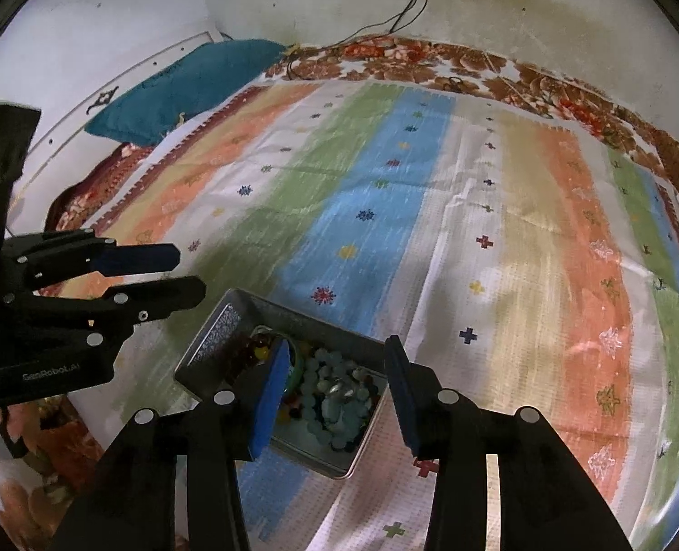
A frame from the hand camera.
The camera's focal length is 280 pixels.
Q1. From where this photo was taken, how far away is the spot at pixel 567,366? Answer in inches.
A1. 7.6 inches

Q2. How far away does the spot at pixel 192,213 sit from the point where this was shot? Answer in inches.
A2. 14.6 inches

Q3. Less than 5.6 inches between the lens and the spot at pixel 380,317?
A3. no

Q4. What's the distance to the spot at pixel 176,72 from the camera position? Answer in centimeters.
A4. 59.5 centimeters

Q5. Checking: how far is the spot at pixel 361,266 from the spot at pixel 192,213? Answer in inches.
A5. 10.6 inches

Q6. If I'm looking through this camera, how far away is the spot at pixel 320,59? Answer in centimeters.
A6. 70.8 centimeters

